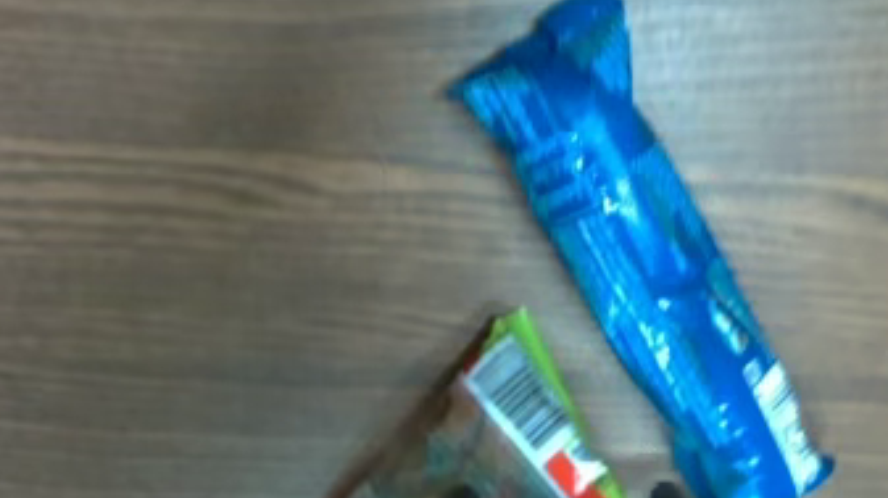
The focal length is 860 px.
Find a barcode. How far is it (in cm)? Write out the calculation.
Pixel: (504, 380)
Opposite edges: (486, 356), (563, 443)
Size in the image = √((563 - 486)² + (443 - 356)²) = 116 px
Real size ≈ 3.7 cm
Depth = focal length · real size / size in the image = 860 · 3.7 / 116 = 27.4 cm
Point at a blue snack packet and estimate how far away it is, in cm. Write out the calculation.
Pixel: (544, 96)
Opposite edges: (530, 35), (802, 495)
Size in the image = √((802 - 530)² + (495 - 35)²) = 534 px
Real size ≈ 16.8 cm
Depth = focal length · real size / size in the image = 860 · 16.8 / 534 = 27.1 cm
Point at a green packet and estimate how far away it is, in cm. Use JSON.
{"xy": [499, 441], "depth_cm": 27.3}
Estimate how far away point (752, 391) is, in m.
0.263
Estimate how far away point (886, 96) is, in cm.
29.3
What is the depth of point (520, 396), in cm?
27.4
